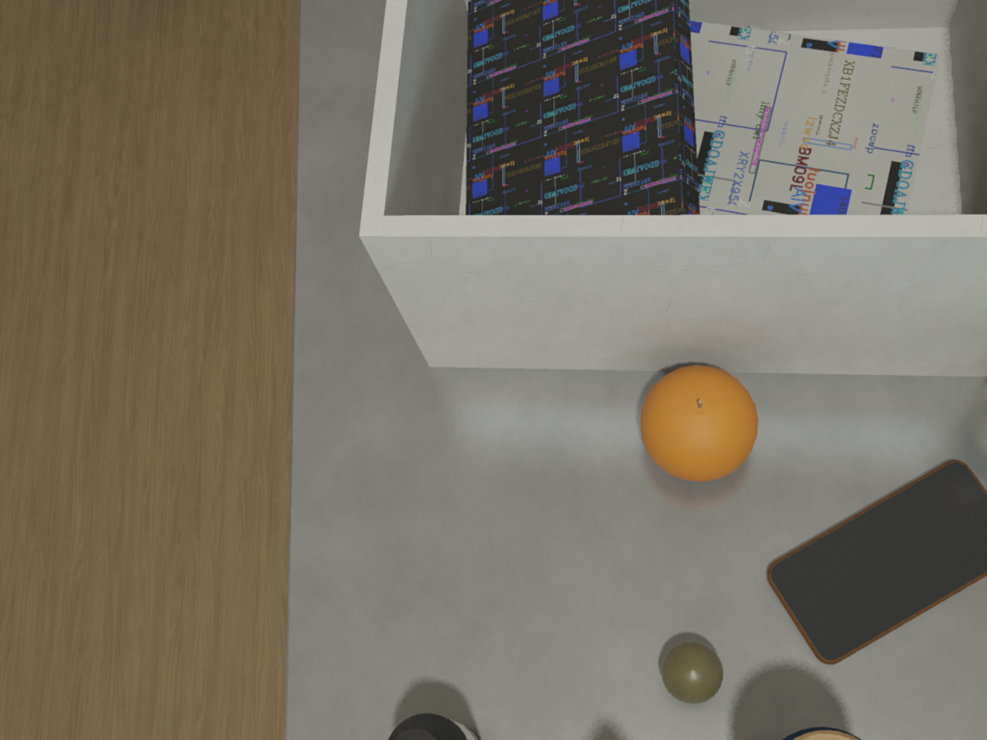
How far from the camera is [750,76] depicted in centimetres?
80.6

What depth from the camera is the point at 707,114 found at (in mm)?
804

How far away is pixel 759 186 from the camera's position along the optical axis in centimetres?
78.2

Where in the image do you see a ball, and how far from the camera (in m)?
[692,672], 0.758 m

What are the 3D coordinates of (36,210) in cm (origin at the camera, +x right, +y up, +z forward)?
(-73.0, 25.6, 191.5)

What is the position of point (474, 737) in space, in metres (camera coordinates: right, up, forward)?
(-0.012, -0.238, 0.776)

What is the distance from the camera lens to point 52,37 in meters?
2.03

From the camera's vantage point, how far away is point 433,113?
2.715 ft

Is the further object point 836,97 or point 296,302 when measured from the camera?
point 296,302

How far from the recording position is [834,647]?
78.1 cm

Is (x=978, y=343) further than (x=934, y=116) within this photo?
No

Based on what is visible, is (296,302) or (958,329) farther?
(296,302)

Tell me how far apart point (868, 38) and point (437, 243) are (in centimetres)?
44.7

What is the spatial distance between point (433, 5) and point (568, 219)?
0.23 meters

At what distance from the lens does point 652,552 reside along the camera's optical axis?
827 millimetres

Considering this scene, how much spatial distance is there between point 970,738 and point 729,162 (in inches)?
15.74

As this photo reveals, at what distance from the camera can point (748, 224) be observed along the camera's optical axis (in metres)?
0.66

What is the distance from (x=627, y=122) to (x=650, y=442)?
8.29 inches
